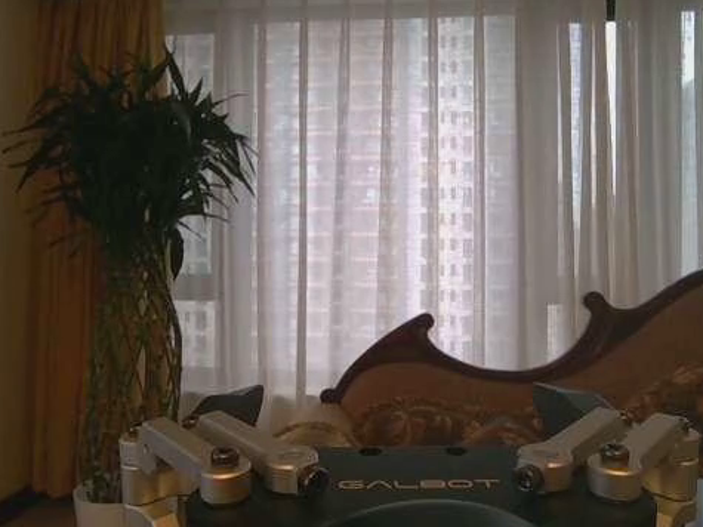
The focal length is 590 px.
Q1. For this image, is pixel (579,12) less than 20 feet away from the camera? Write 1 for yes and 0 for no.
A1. 1

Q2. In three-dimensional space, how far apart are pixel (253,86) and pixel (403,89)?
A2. About 2.2 feet apart.

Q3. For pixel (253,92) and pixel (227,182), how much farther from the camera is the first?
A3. Close to 1.4 feet.

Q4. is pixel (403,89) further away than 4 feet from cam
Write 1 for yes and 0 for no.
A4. 1

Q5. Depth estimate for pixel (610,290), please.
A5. I'd estimate 8.0 feet.

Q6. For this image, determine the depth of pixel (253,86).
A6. I'd say 8.6 feet.

